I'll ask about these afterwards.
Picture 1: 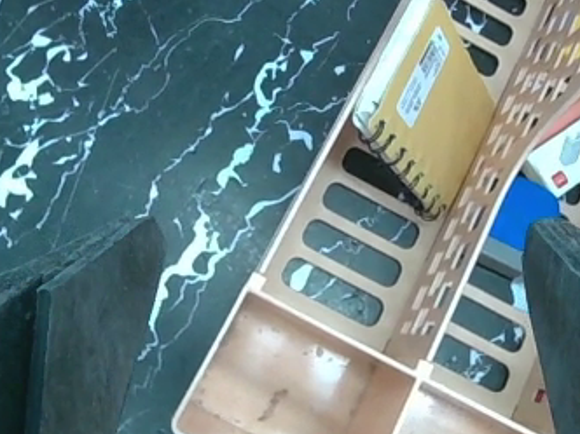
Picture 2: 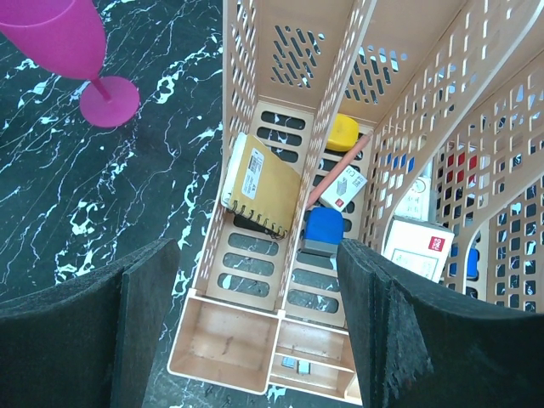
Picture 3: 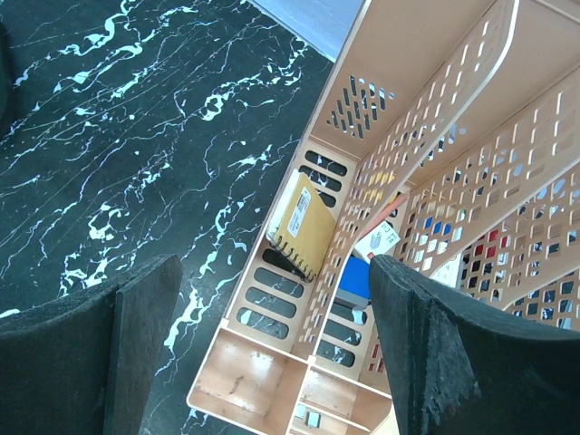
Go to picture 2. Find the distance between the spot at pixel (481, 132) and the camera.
approximately 33.5 cm
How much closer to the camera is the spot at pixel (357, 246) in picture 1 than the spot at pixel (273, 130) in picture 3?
7.7 cm
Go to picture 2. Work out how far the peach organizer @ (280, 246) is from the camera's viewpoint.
approximately 38.8 cm
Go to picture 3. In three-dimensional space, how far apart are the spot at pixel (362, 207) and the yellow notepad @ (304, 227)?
approximately 6.2 cm
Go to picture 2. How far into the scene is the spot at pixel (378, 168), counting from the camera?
approximately 38.5 cm
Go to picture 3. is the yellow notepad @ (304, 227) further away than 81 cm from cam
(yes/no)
no
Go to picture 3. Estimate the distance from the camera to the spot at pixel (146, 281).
approximately 11.7 cm
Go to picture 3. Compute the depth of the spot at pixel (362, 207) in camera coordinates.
approximately 36.0 cm
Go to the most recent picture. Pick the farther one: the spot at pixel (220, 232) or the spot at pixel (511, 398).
the spot at pixel (220, 232)
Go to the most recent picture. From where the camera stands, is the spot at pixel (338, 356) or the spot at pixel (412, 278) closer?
the spot at pixel (412, 278)
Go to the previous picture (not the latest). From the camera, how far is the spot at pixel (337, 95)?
approximately 23.2 cm
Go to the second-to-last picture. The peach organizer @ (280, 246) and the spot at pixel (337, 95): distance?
approximately 20.2 cm
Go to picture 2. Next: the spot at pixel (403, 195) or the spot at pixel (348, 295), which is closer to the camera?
the spot at pixel (348, 295)
